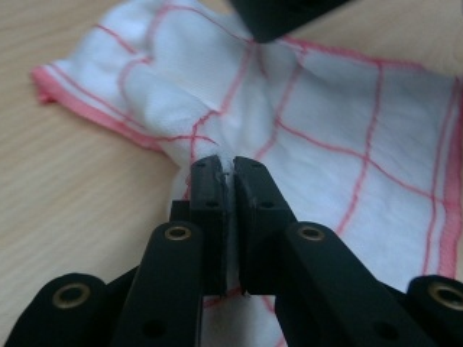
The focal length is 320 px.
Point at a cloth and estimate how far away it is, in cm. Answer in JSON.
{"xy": [346, 119], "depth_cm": 17.1}
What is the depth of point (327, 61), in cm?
19.5
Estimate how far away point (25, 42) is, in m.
0.209
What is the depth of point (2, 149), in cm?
16.2
